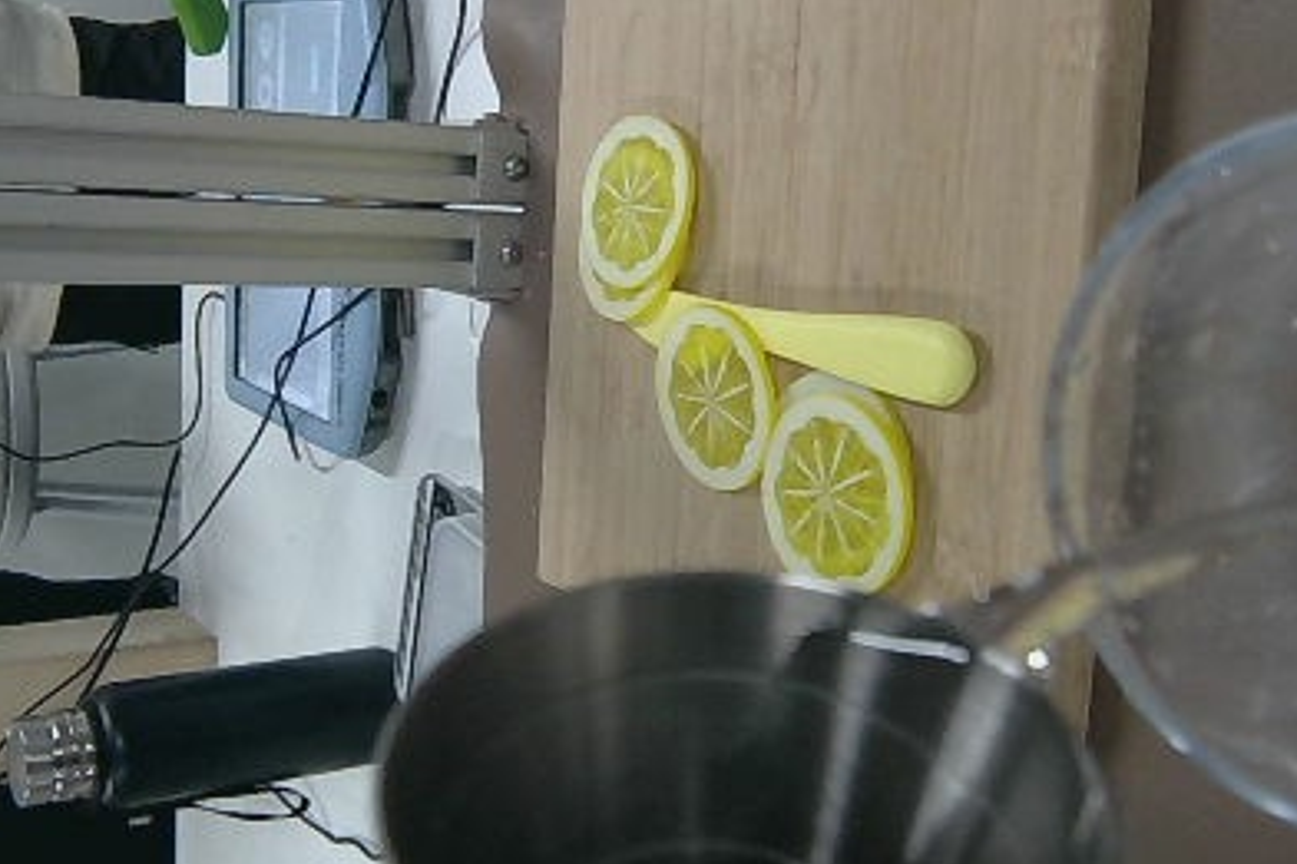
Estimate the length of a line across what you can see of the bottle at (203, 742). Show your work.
Actual size ≈ 6.7 cm
Endpoints: (193, 674), (211, 792)
Apparent size = √((211 − 193)² + (792 − 674)²) = 119 px
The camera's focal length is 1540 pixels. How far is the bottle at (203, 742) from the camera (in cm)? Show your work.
Depth = focal length × actual size ÷ apparent size = 1540 × 6.7 ÷ 119 = 86.7 cm
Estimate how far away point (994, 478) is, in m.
0.390
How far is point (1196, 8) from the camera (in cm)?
35.8
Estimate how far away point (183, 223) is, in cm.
53.2
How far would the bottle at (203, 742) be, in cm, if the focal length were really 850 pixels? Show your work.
Depth = focal length × actual size ÷ apparent size = 850 × 6.7 ÷ 119 = 47.9 cm
